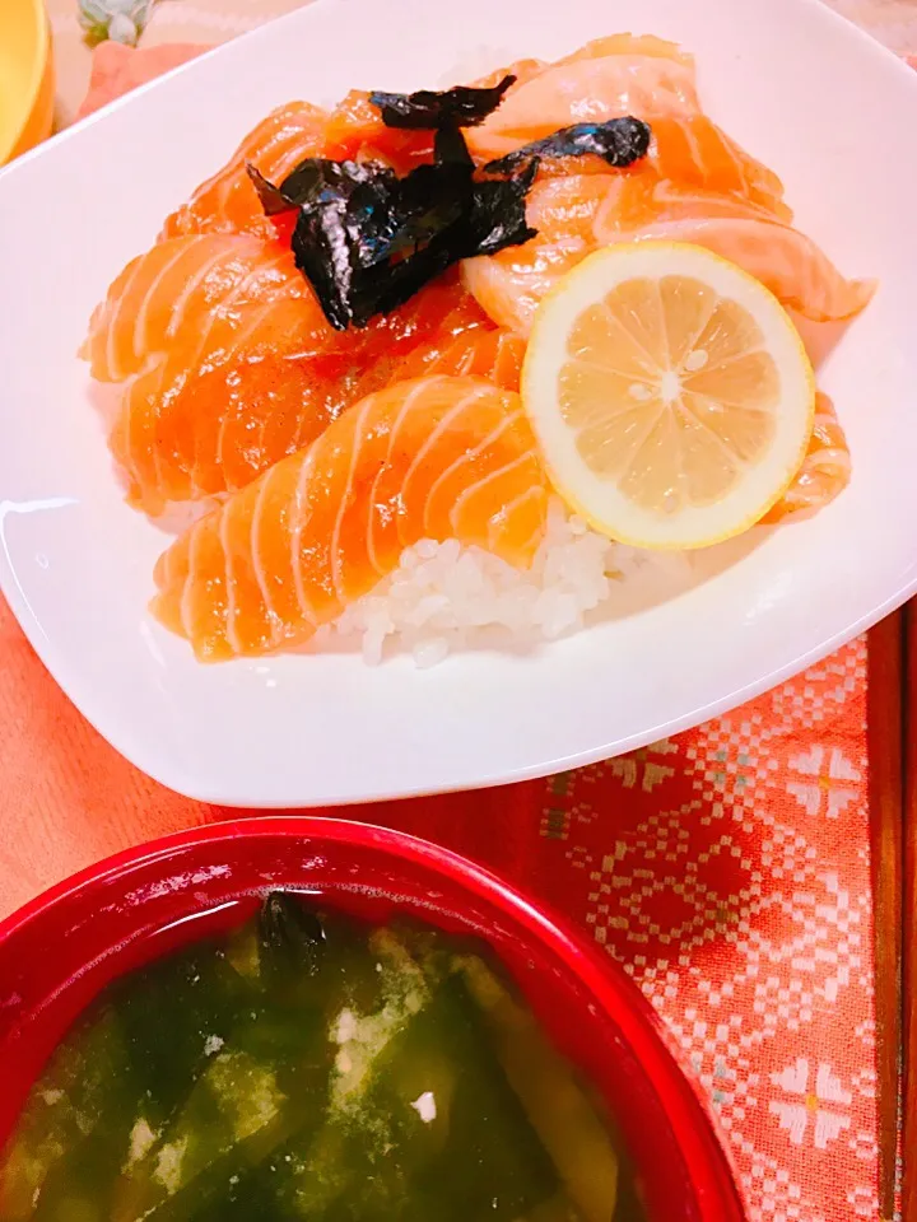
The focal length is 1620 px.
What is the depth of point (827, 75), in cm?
33.9
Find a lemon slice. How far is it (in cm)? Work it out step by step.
Pixel: (668, 395)
Edge pixels: (606, 247), (726, 537)
Span in pixels = √((726 − 606)² + (537 − 247)²) = 314 px
Physical span ≈ 5.9 cm
Depth = focal length × physical span / span in pixels = 1620 × 5.9 / 314 = 30.4 cm
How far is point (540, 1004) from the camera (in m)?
0.265
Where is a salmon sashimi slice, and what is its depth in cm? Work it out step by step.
Pixel: (655, 220)
Edge pixels: (468, 262), (873, 285)
Span in pixels = √((873 − 468)² + (285 − 262)²) = 406 px
Physical span ≈ 8.0 cm
Depth = focal length × physical span / span in pixels = 1620 × 8.0 / 406 = 31.9 cm
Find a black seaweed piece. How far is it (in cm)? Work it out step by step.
Pixel: (392, 224)
Edge pixels: (293, 245), (525, 199)
Span in pixels = √((525 − 293)² + (245 − 199)²) = 237 px
Physical span ≈ 4.7 cm
Depth = focal length × physical span / span in pixels = 1620 × 4.7 / 237 = 32.1 cm
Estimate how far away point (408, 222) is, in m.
0.324
